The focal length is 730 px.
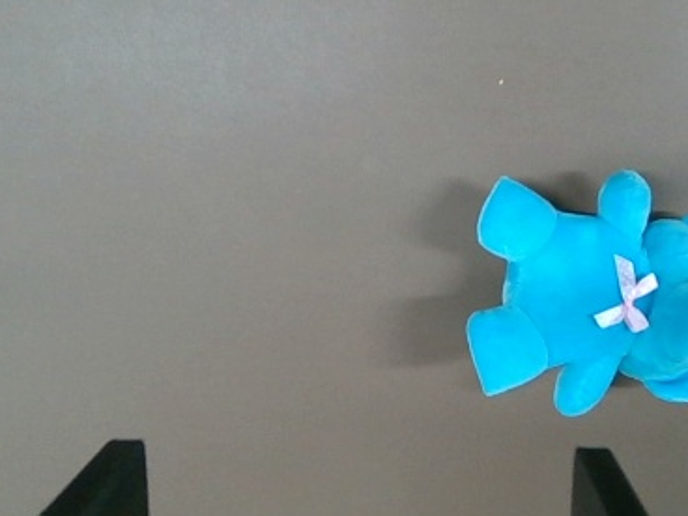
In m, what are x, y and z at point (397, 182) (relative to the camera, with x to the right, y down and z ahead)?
(0.040, -0.057, 0.536)

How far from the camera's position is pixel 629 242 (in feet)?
1.647

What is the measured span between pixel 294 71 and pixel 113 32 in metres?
0.137

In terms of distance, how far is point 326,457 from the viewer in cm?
59.4

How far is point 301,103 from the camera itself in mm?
533

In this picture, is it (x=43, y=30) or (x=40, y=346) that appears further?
(x=40, y=346)

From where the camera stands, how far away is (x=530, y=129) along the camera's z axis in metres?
0.513

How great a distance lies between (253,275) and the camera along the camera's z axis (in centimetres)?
56.8

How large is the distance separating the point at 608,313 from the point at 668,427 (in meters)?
0.124

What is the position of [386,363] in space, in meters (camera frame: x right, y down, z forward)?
(0.034, 0.082, 0.570)

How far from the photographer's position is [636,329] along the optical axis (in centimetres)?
50.0

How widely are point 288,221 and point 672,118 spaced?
291mm

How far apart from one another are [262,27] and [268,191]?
0.120m

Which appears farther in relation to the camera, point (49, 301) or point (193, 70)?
point (49, 301)

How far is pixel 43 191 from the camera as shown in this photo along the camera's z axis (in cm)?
57.3

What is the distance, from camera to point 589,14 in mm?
490

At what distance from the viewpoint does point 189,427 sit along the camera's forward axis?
60.4 cm

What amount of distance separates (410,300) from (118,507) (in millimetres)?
430

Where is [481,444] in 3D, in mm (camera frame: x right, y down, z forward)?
(109, 146, 574)

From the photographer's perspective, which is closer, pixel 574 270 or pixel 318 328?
pixel 574 270
